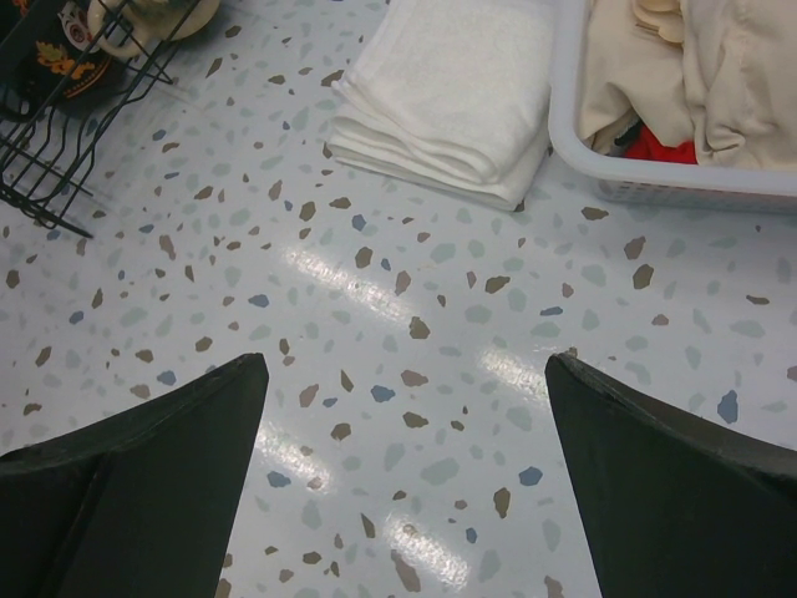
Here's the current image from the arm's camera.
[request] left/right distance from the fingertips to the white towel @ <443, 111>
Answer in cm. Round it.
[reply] 3 cm right
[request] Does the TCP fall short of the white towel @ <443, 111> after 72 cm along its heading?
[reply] No
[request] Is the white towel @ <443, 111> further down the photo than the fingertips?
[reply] No
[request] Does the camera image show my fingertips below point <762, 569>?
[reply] No
